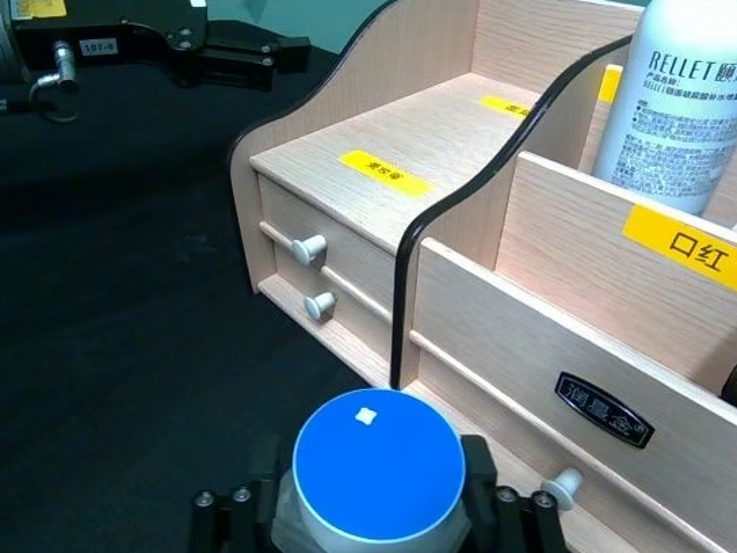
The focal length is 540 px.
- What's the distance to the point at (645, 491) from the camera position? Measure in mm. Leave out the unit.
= 167
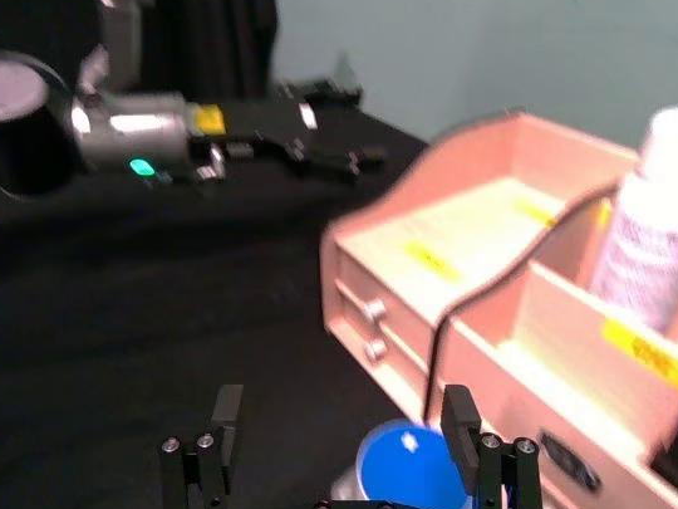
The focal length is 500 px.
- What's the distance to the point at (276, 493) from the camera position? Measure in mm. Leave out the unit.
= 280
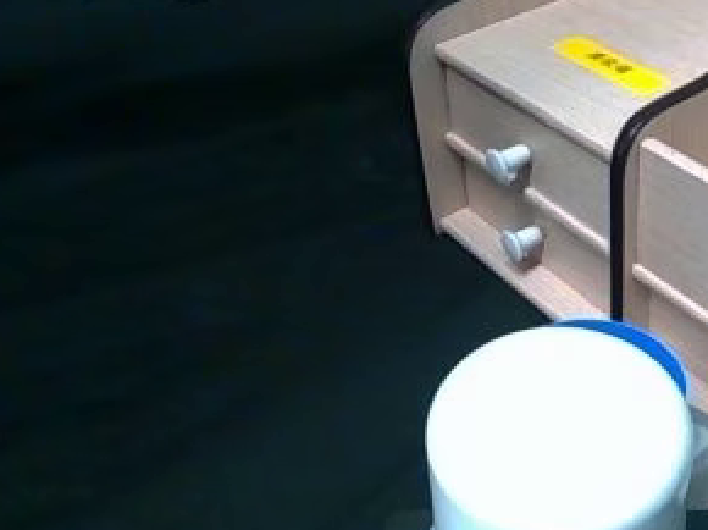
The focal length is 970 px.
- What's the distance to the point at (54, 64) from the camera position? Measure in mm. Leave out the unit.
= 592
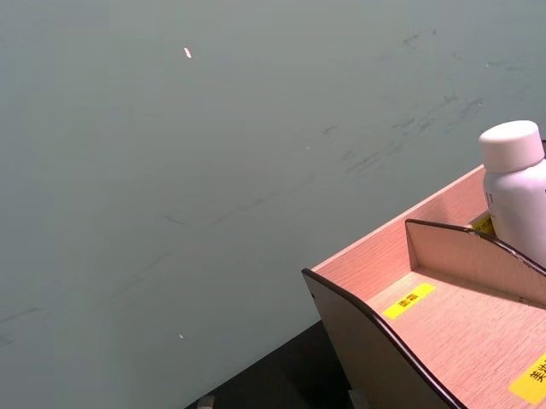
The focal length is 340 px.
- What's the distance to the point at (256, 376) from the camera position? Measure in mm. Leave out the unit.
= 384
